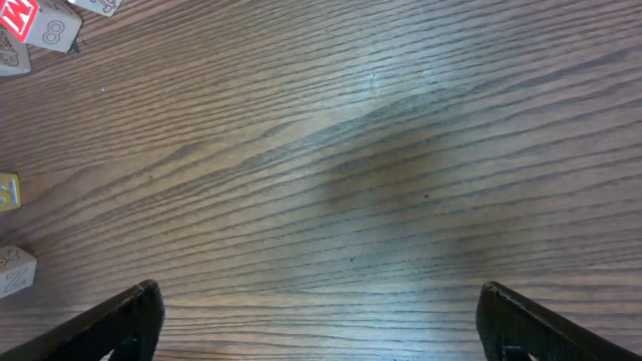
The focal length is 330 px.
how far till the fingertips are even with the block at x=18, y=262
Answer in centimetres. Approximately 15.4 centimetres.
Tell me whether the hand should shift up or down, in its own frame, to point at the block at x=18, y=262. Down.
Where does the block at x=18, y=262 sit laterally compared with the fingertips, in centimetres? Left: 26.4 centimetres.
